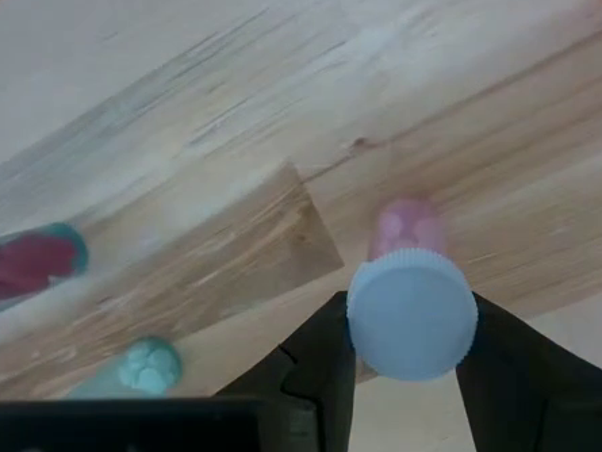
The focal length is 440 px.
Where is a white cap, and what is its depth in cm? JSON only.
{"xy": [411, 303], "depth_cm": 8.6}
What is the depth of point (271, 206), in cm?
15.3
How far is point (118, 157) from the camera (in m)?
0.155
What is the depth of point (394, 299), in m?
0.086
